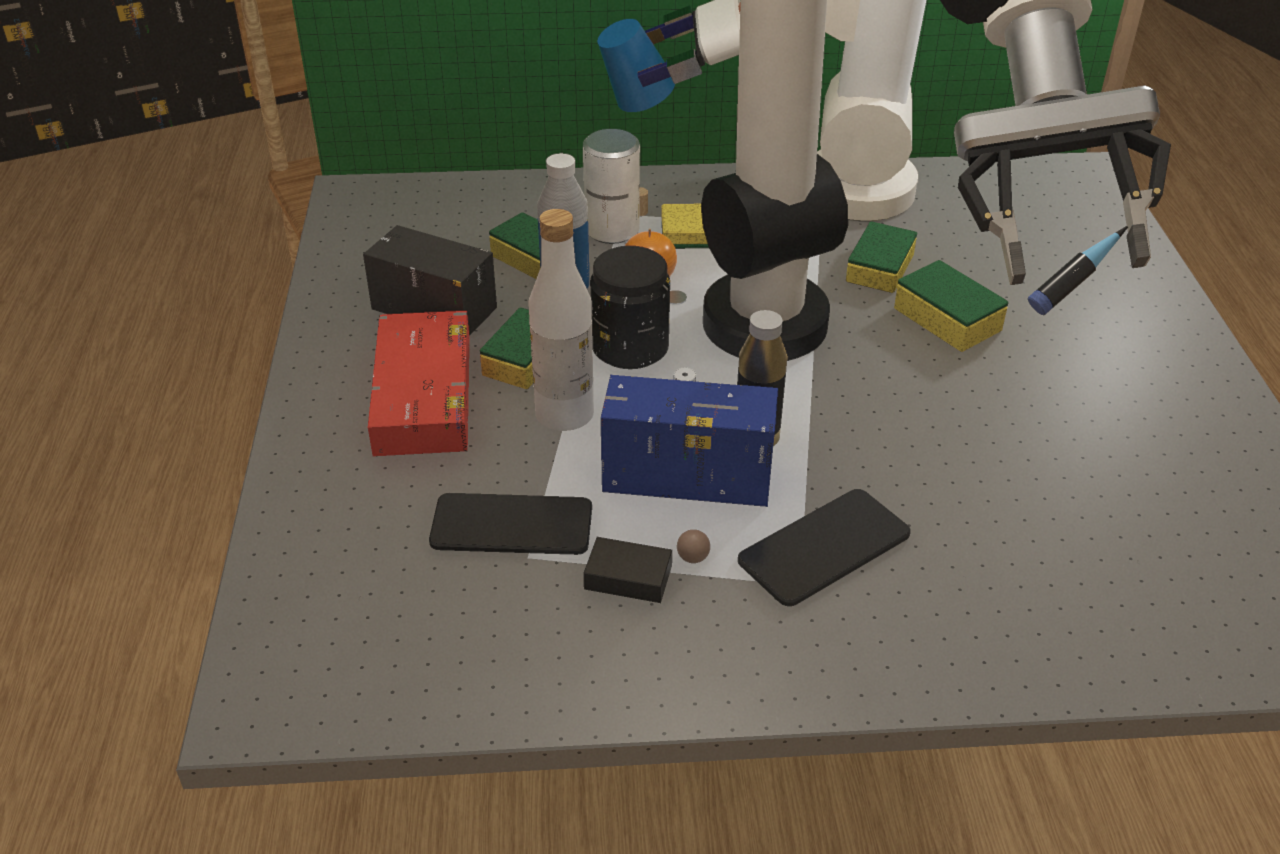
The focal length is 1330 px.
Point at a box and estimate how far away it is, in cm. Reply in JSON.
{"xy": [628, 569], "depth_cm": 116.2}
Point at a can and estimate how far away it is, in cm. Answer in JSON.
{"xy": [612, 184], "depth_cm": 153.8}
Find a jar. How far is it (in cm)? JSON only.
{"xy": [630, 307], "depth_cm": 135.2}
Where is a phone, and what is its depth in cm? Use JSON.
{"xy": [823, 547], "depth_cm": 120.3}
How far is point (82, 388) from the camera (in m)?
2.725
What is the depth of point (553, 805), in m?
1.984
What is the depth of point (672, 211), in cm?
160.6
